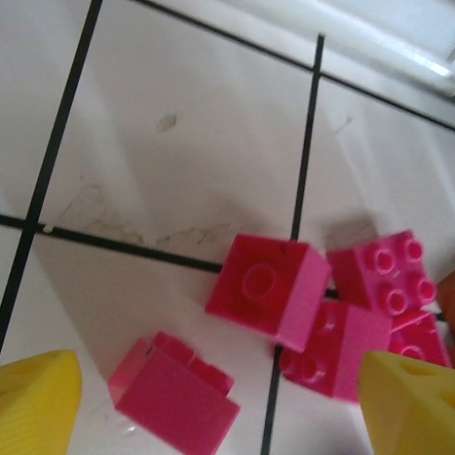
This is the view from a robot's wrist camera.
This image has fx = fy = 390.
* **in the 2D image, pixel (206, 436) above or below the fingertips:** below
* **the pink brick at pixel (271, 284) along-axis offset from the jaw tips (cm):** 3.8
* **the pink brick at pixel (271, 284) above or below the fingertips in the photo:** above
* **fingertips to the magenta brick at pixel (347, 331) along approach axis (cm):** 3.1
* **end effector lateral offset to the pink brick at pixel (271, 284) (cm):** right: 1.8
